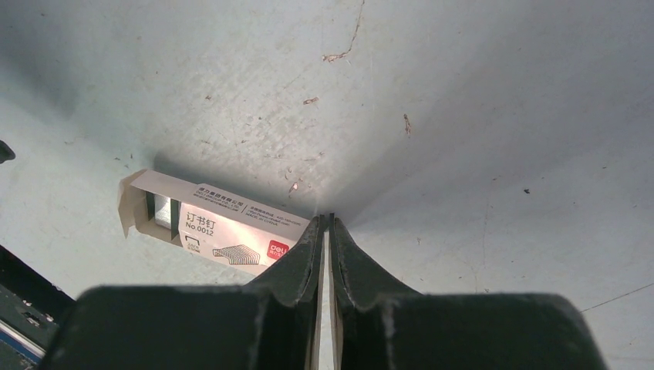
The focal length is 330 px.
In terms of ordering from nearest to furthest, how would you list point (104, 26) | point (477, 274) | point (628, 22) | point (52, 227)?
point (628, 22)
point (104, 26)
point (477, 274)
point (52, 227)

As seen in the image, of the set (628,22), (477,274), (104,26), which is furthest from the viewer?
(477,274)

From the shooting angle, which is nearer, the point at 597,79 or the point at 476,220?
the point at 597,79

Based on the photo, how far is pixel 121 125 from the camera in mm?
148

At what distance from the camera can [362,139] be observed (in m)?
0.130

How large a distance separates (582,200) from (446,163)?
5.3 centimetres

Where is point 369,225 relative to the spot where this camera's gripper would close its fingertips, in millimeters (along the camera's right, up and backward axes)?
(19, -1, 1)

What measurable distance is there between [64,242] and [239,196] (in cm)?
12.7

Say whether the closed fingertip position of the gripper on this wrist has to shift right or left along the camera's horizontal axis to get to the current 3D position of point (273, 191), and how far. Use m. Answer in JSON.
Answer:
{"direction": "left", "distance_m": 0.024}

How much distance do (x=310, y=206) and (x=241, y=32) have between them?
0.075m

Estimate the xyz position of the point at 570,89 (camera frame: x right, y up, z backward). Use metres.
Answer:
(0.079, 0.031, -0.108)

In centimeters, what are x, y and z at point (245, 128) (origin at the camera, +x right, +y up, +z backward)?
(-3.5, 2.3, -13.7)

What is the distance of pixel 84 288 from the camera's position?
0.213 metres

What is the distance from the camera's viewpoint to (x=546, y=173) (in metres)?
0.122

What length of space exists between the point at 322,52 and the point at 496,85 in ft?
0.199

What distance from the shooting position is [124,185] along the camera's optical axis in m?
0.141

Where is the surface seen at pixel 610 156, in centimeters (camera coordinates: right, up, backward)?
(9.9, 1.0, -11.6)

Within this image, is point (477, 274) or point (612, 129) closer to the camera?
point (612, 129)

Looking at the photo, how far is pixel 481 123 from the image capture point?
0.119 m

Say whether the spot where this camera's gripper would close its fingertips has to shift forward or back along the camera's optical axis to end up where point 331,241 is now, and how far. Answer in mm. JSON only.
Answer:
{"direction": "back", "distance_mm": 37}

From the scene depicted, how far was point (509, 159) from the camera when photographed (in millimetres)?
123

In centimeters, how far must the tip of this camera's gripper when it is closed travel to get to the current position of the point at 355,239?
1.6

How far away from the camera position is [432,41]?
0.109 meters

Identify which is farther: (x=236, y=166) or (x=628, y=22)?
(x=236, y=166)

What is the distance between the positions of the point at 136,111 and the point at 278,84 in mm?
67

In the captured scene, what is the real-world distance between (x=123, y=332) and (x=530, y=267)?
0.512ft

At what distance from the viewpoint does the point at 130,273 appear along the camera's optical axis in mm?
196
